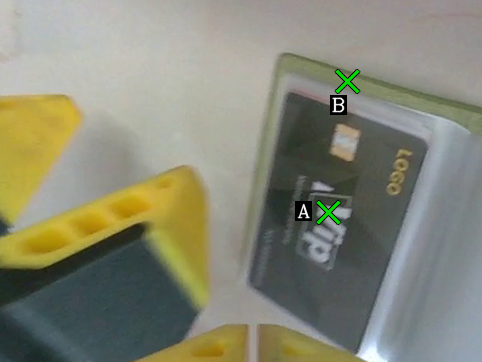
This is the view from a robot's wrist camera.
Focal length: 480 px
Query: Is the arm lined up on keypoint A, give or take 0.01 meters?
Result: nope
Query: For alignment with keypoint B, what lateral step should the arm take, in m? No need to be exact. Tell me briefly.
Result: 0.03 meters to the right, approximately.
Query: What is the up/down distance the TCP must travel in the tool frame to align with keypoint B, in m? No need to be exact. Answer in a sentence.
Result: Shift 0.03 meters up to line up.
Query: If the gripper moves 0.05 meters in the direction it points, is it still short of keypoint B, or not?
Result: yep
